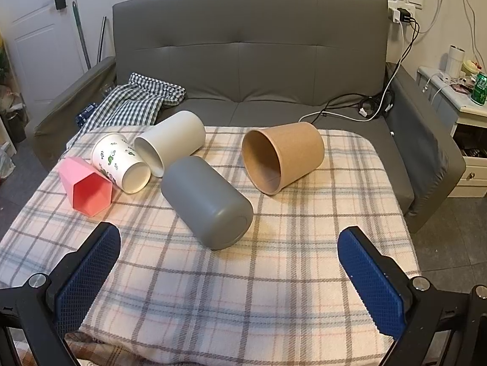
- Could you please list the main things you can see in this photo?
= There are several cup-shaped containers on a plaid cloth, a checked cloth, a sofa, some cables, a small cabinet and two gripper fingers.
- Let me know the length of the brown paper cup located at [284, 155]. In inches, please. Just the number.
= 4.6
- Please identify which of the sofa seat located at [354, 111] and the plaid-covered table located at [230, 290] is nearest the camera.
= plaid-covered table
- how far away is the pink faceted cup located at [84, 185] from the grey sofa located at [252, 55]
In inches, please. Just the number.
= 31.5
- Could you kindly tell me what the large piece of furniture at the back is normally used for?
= Sitting and relaxing.
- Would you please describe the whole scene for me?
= Five cup-shaped containers in pink, printed white, plain white, grey and tan lie on their sides on a surface covered with a plaid cloth. Behind them is a grey sofa with a checked cloth and some cables on it, and a small white cabinet stands to the right. Two black gripper fingers with blue pads reach in from the bottom of the view.
